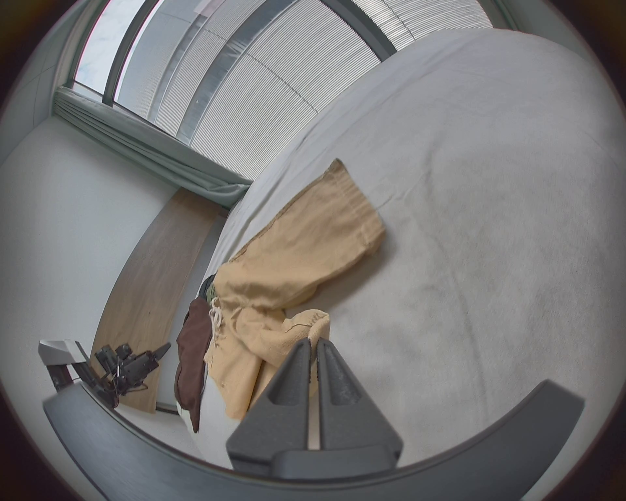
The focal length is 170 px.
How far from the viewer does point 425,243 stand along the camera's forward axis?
0.416ft

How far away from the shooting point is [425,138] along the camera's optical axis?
0.544 ft

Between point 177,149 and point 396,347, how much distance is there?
58.33 inches

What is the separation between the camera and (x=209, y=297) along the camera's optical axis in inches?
18.88

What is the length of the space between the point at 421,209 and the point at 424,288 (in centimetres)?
7.5

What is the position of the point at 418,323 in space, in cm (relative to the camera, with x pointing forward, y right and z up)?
(10.7, 7.8, -5.3)

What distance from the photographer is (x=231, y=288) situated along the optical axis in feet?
0.982

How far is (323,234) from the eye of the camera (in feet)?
0.739

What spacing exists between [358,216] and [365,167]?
102 millimetres

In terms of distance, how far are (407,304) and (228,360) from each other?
32.1 cm

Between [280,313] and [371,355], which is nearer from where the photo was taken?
[371,355]

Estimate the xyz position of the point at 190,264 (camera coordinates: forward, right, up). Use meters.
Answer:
(0.948, -0.792, -0.090)

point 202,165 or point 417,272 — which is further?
point 202,165

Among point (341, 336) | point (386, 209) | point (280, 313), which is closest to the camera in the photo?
point (341, 336)

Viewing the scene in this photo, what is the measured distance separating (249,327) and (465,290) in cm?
26.2

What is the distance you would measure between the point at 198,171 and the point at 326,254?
131.9 centimetres

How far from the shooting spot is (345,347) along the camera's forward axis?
0.143m

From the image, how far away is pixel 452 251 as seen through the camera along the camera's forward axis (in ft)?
0.349

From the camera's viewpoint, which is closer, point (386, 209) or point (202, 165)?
point (386, 209)

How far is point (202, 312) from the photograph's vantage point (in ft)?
1.568

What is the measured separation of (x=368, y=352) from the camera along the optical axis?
0.410ft

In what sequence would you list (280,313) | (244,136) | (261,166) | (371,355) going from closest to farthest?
(371,355)
(280,313)
(244,136)
(261,166)

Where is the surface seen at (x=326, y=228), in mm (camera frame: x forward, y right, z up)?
(224, 18, 29)
